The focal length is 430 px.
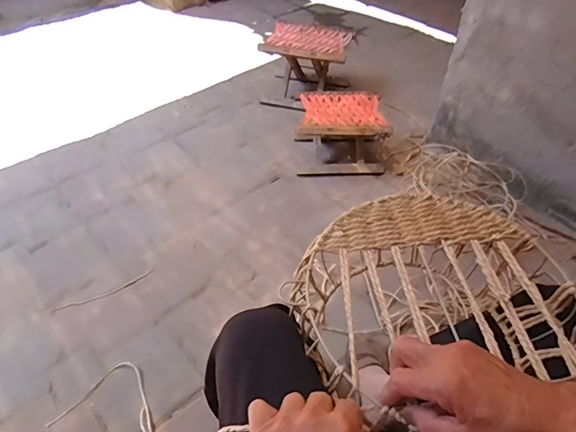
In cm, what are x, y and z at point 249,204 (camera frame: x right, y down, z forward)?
(-11.9, -3.6, 132.7)

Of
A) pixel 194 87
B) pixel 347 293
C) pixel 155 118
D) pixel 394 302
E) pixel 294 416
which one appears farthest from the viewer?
pixel 194 87

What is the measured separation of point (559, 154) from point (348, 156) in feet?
2.104

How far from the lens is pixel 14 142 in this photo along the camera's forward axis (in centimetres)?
156.9

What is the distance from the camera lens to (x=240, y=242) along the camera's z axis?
47.59 inches

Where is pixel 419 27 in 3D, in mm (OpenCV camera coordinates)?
(794, -1139, 2601)

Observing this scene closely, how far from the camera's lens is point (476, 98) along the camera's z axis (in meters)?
1.326

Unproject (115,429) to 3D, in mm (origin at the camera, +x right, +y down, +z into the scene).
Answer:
(-332, 412, 831)

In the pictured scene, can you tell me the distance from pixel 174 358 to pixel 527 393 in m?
0.777

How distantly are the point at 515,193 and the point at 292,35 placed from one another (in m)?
1.006

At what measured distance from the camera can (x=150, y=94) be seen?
6.307 ft

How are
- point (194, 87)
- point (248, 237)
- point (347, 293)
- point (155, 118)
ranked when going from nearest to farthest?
point (347, 293) → point (248, 237) → point (155, 118) → point (194, 87)

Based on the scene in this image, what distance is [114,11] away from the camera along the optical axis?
94.78 inches

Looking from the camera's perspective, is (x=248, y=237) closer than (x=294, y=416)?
No

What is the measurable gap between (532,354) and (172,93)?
1847 millimetres

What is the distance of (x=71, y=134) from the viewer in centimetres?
166.8

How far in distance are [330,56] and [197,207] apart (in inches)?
29.02

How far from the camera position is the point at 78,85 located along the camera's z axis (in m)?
1.878

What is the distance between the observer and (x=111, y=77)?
6.450ft

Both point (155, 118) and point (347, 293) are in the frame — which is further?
point (155, 118)

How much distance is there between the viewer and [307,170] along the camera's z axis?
1460mm

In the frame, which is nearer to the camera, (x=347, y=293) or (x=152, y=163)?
(x=347, y=293)

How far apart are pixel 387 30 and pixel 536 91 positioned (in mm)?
1410
